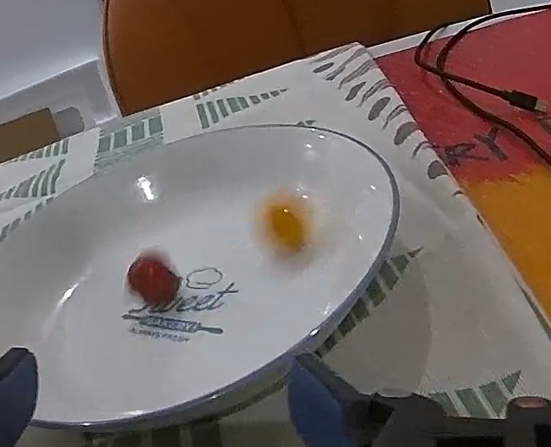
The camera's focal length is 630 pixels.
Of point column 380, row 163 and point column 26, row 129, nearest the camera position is point column 380, row 163.
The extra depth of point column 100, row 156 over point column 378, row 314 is 225 millimetres.
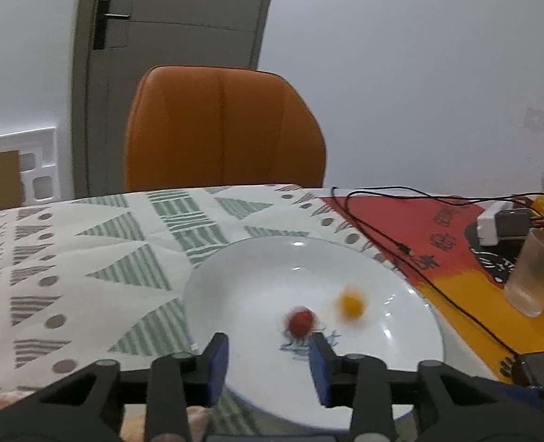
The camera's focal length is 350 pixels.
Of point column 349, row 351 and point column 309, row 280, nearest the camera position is point column 349, row 351.
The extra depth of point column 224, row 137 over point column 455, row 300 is 387 millimetres.
